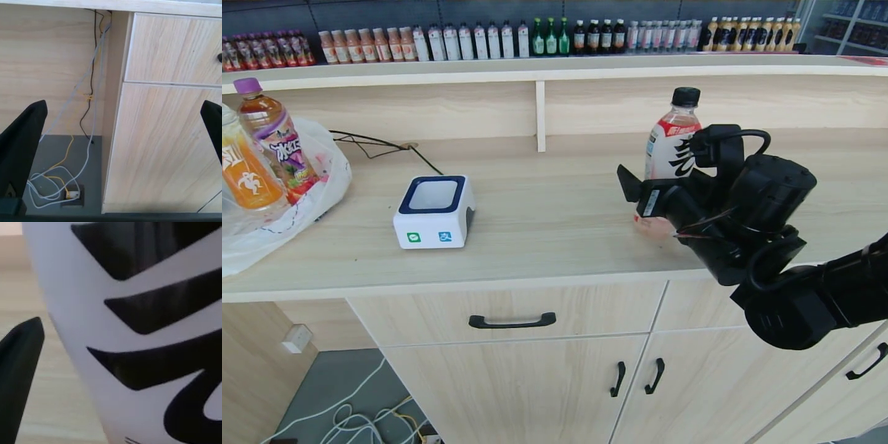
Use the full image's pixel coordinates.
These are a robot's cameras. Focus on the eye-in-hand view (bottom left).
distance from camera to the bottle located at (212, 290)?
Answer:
It's 4.9 cm away.
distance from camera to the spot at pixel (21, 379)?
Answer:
It's 10.3 cm away.
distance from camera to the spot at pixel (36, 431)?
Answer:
It's 19.5 cm away.
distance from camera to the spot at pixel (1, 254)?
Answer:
It's 47.6 cm away.
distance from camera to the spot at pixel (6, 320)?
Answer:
It's 31.6 cm away.
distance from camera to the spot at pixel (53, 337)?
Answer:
It's 27.8 cm away.
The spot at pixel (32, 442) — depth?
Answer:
Close to 18.9 cm.
